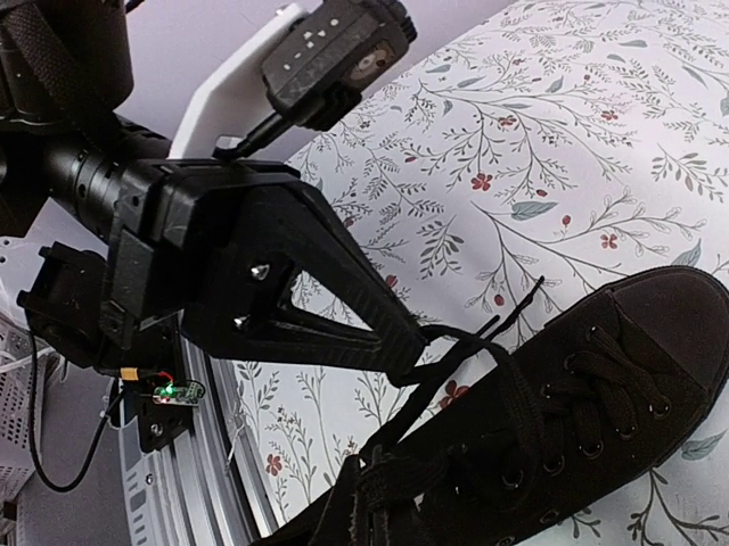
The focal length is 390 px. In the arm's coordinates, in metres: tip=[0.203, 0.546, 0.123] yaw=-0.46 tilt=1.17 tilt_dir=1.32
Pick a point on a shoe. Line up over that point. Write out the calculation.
Shoe: at (594, 403)
Spot straight below the gripper: (431, 485)
Error right in the picture ≈ 0.065 m
Error up in the picture ≈ 0.020 m
Picture right, in the arm's axes = (cos(yaw), sin(yaw)) = (cos(-0.46), sin(-0.46)) = (0.896, -0.444)
Picture up, in the arm's axes = (-sin(yaw), cos(yaw)) = (0.444, 0.896)
Move = error right × picture right + error up × picture up = 0.065 × (0.896, -0.444) + 0.020 × (0.444, 0.896) = (0.067, -0.011) m
Target = tip + move = (0.203, 0.546) + (0.067, -0.011) = (0.270, 0.535) m
Length of the move = √(0.067² + (-0.011)²) = 0.068 m
Lined up already (within 0.02 m)? 0.068 ≥ 0.02, so no
